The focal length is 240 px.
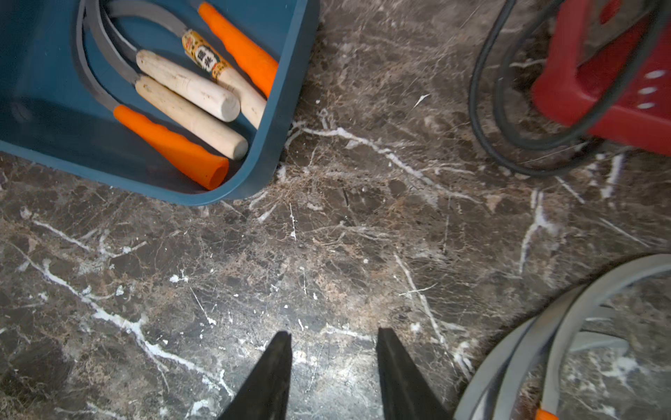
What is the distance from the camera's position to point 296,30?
6.63 inches

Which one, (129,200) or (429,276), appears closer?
(429,276)

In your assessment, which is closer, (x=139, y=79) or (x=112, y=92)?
(x=139, y=79)

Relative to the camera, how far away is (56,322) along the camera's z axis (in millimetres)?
249

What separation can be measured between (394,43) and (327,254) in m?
0.206

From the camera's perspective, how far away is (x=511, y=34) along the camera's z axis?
224mm

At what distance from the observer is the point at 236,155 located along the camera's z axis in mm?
222

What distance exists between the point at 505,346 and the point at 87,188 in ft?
1.438

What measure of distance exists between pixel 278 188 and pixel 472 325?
211mm

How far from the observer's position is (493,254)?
0.678ft

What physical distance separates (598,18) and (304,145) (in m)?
0.237

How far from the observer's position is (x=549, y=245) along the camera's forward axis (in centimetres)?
20.2

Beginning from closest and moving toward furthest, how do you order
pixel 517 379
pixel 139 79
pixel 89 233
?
pixel 517 379 → pixel 139 79 → pixel 89 233

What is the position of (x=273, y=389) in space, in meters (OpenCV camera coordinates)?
(-0.018, 0.051, 0.071)

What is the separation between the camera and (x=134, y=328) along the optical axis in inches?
9.37

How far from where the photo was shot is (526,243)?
205mm

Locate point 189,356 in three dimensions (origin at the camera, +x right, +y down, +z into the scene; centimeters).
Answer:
(-14.1, 13.5, 22.9)

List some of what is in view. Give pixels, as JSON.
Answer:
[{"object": "box", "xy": [36, 91]}]
